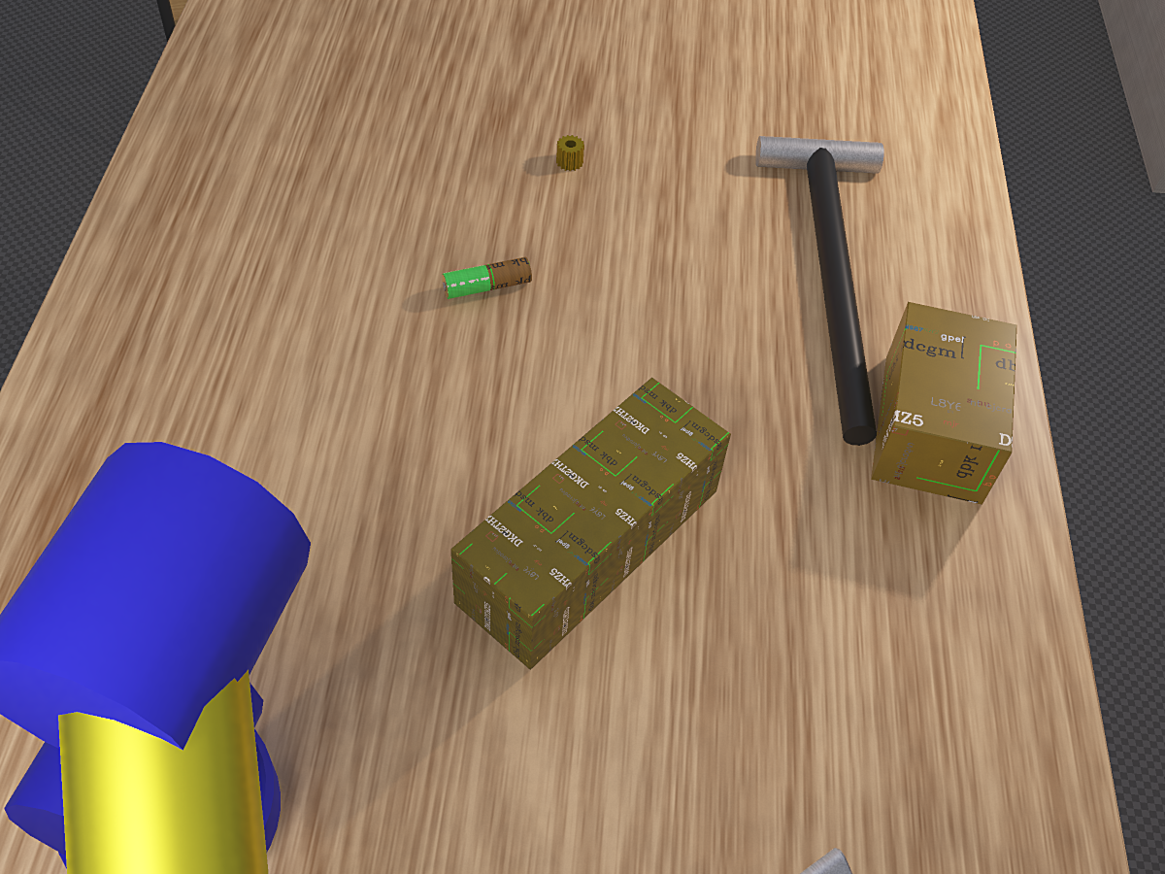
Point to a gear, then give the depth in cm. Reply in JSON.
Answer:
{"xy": [570, 152], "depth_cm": 106.9}

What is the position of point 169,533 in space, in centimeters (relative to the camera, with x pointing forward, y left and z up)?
(46.1, 15.6, -3.6)

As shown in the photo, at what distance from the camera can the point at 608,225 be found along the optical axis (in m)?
1.047

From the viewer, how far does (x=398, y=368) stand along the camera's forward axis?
0.941m

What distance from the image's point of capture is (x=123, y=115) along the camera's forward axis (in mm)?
2508

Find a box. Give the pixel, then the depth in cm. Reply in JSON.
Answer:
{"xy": [947, 403], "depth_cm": 86.4}

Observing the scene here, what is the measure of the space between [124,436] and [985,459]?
61.6 centimetres

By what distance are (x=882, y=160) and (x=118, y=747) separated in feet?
2.809

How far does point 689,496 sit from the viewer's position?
843 millimetres

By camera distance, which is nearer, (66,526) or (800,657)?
(66,526)

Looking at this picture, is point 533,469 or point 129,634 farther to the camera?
point 533,469

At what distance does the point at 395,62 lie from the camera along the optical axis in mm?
1164

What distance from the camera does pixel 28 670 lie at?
1.409 feet

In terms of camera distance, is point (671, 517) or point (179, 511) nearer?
point (179, 511)

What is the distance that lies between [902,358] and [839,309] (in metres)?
0.099

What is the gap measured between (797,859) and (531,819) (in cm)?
16.1

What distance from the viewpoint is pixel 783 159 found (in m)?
1.086

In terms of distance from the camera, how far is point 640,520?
78.8 cm

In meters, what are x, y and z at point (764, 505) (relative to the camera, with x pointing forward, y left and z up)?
(0.883, -0.132, -0.049)
